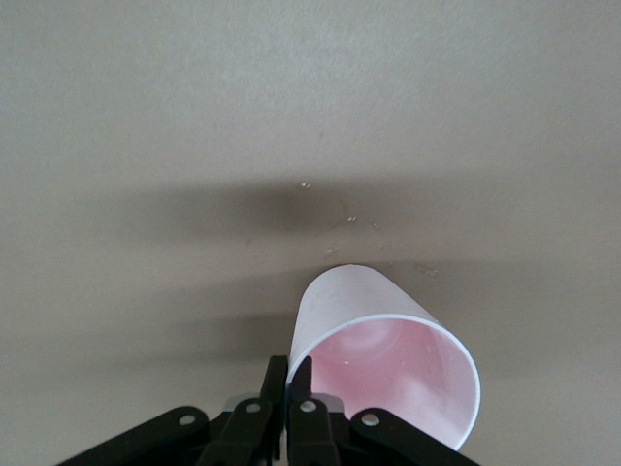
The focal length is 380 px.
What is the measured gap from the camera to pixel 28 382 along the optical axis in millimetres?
229

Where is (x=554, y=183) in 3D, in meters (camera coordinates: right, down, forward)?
(0.130, -0.029, 0.201)

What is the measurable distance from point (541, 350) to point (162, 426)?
22.4 centimetres

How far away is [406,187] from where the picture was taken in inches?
7.86

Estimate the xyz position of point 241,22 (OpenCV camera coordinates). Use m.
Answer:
(-0.034, -0.101, 0.175)

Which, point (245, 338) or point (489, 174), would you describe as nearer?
point (489, 174)

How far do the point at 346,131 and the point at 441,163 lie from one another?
5.3cm

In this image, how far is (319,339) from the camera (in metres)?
0.14

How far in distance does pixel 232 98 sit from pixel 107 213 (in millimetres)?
91

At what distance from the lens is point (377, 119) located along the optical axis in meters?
0.19

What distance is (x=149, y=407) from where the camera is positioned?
23.6cm

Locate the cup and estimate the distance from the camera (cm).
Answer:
(379,359), 21.6 cm

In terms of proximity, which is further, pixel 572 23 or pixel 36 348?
pixel 36 348

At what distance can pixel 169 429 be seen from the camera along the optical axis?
0.10m

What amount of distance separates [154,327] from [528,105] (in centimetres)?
23.7

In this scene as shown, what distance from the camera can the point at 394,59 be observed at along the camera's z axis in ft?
0.59

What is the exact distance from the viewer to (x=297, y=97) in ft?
0.61
